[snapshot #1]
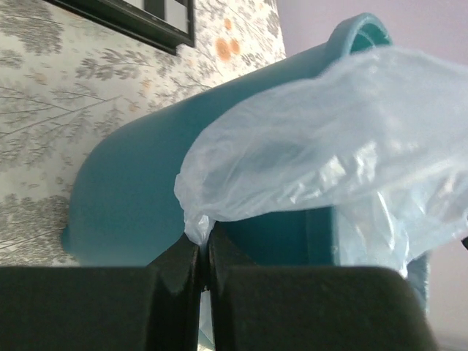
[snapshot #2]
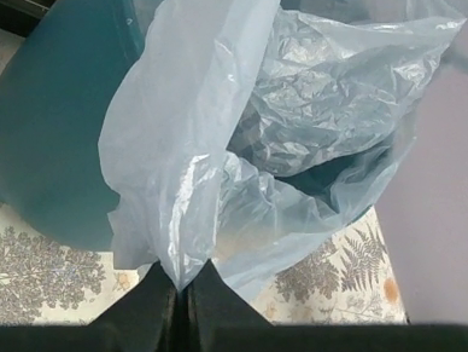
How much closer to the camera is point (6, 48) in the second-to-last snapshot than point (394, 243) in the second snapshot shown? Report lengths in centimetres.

66.5

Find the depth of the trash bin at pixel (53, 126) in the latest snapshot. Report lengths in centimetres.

31.9

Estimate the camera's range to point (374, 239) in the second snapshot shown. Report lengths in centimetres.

87.5

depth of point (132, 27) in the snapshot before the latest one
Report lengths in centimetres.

36.4

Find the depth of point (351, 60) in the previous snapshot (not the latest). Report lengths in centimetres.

13.5

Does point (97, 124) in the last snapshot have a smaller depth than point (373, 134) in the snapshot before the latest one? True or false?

false

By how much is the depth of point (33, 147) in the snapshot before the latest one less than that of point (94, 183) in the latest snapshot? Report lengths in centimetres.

4.6

